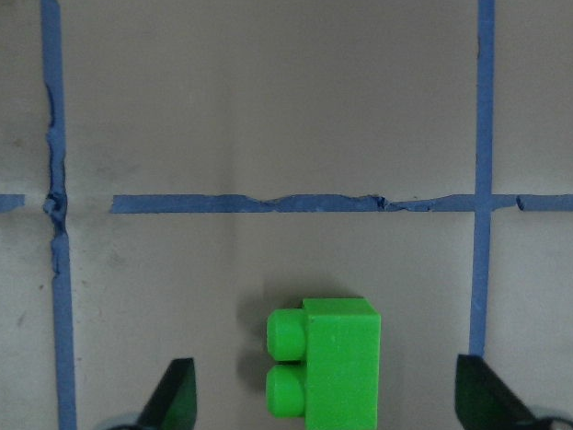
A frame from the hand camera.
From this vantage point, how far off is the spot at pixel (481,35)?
236 millimeters
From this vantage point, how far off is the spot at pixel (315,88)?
231 millimeters
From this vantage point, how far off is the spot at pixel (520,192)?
246 millimeters
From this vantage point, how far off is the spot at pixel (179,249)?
234 millimeters
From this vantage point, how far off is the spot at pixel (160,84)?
225 millimeters
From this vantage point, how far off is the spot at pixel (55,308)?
233 millimeters
